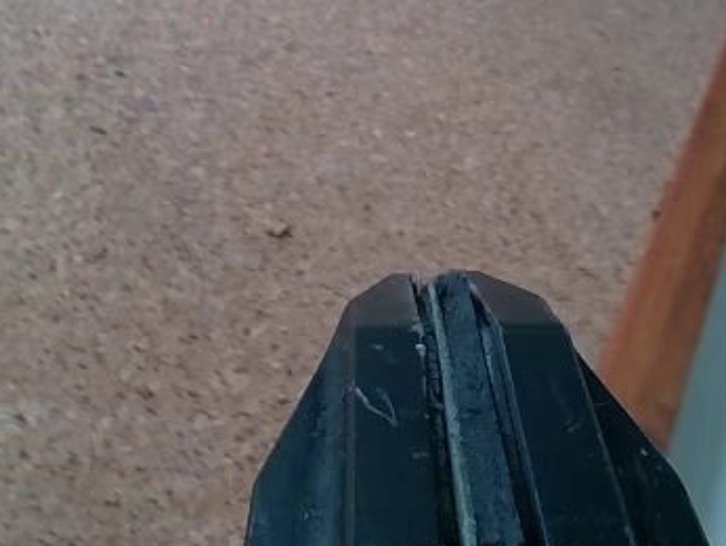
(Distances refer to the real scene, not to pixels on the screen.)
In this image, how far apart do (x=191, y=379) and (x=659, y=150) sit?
147 mm

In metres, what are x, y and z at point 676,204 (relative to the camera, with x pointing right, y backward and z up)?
(0.082, -0.216, 0.018)

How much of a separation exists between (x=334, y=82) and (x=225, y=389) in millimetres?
97

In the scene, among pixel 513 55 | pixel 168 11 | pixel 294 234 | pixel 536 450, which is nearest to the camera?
pixel 536 450

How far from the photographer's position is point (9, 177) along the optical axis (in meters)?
0.174

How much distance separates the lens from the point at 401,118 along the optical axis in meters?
0.215

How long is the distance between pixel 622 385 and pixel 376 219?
0.065m

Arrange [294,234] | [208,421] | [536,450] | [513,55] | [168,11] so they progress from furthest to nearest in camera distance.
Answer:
[513,55], [168,11], [294,234], [208,421], [536,450]

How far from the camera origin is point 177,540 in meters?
0.137

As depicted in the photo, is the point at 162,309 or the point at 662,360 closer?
the point at 162,309

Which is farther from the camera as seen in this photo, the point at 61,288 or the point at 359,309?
the point at 61,288

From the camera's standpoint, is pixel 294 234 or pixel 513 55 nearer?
pixel 294 234

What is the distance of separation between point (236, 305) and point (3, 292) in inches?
1.74

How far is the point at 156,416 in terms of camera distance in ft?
0.488

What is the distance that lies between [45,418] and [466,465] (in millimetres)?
101

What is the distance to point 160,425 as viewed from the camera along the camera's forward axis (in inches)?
5.83

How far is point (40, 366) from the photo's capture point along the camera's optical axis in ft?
0.489

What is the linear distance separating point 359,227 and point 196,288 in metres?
0.041

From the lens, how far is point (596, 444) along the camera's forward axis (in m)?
0.066

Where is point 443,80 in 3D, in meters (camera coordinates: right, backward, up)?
(0.022, -0.228, 0.053)

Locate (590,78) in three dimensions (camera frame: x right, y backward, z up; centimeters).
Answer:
(6.7, -24.3, 5.8)

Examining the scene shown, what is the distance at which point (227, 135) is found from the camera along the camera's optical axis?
0.197 m

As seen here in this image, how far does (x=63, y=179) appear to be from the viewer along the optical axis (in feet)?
0.580
